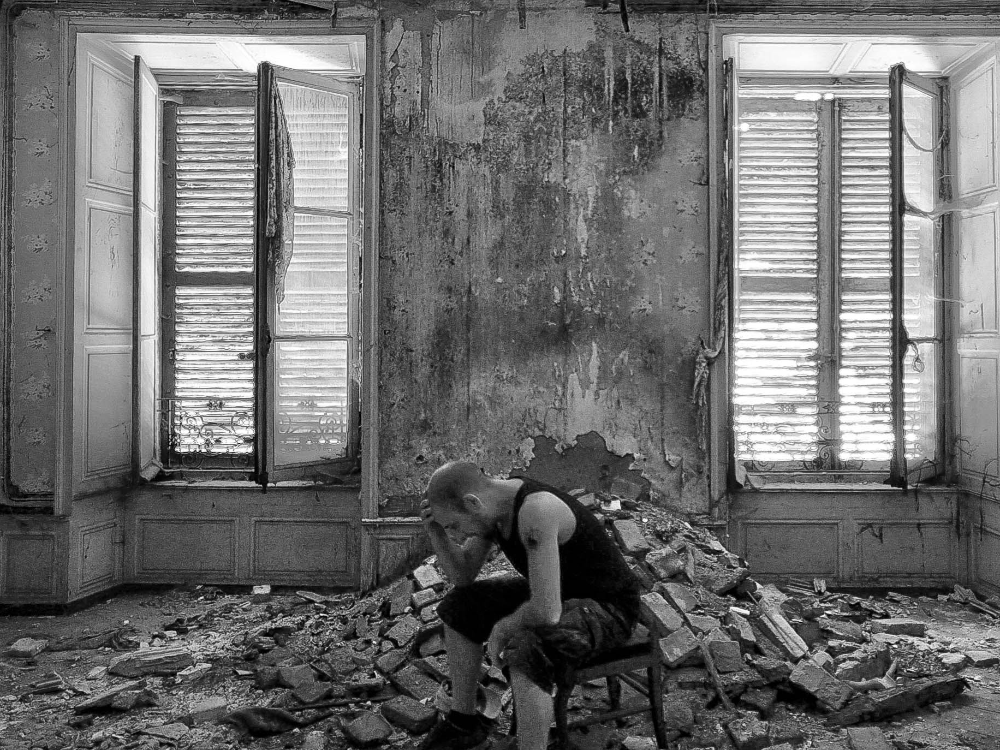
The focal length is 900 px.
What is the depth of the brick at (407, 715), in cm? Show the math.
Edge pixels: (379, 704), (434, 723)
Actual size: about 21.9 cm
Size in pixels = sqrt((434 - 379)^2 + (723 - 704)^2) = 58 px
Depth = focal length * actual size / size in pixels = 900 * 21.9 / 58 = 339.8 cm
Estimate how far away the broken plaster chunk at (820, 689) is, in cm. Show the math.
Edge pixels: (791, 667), (848, 701)
Actual size: about 26.3 cm
Size in pixels = sqrt((848 - 791)^2 + (701 - 667)^2) = 66 px
Depth = focal length * actual size / size in pixels = 900 * 26.3 / 66 = 358.6 cm
